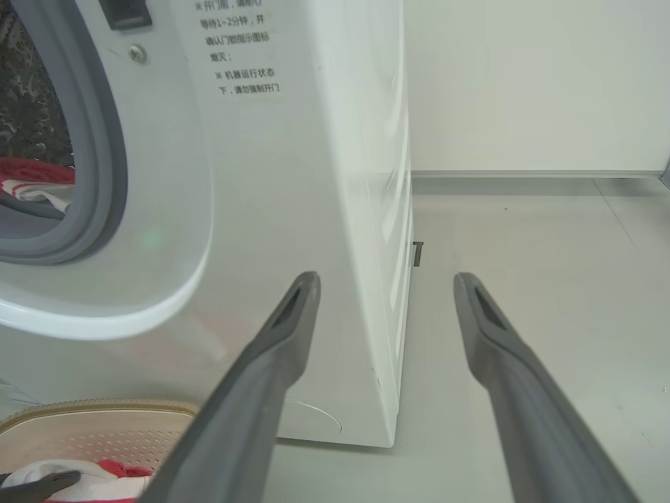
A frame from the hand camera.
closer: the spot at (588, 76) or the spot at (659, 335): The spot at (659, 335)
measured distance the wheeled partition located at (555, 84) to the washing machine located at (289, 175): 681 mm
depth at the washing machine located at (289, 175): 189 mm
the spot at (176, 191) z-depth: 233 mm
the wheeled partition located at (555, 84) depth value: 627 mm
